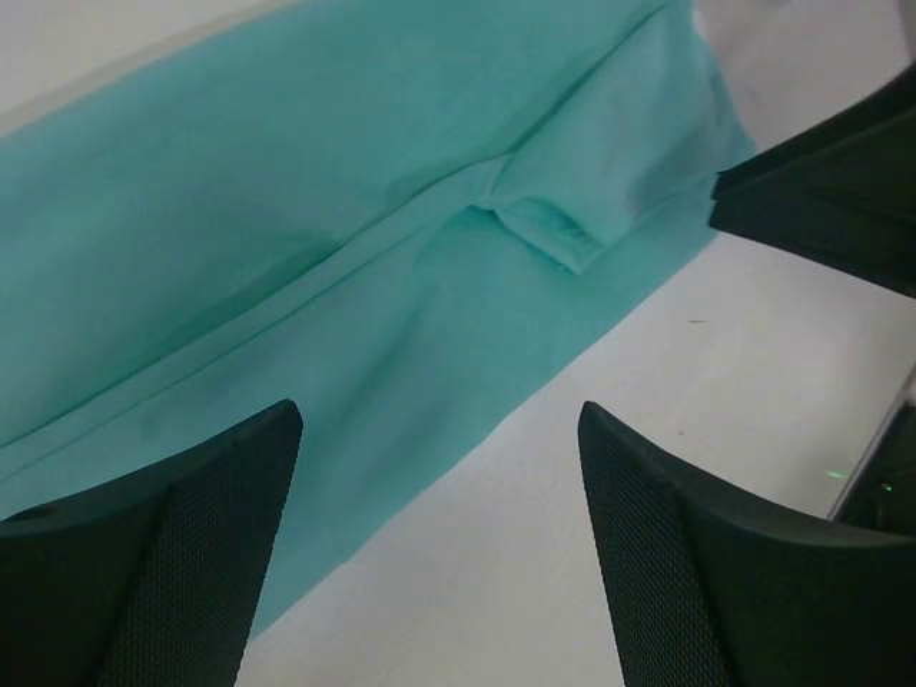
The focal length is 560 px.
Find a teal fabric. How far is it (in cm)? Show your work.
Position in the image: (367, 211)
Edge pixels: (169, 58), (492, 428)
Size in the image = √((492 − 169)² + (428 − 58)²) = 491 px
Actual size ≈ 20.0 cm
Depth = focal length × actual size ÷ size in the image = 560 × 20.0 ÷ 491 = 22.8 cm
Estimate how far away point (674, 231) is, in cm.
32.6
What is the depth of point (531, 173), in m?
0.268
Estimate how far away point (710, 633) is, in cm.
7.1
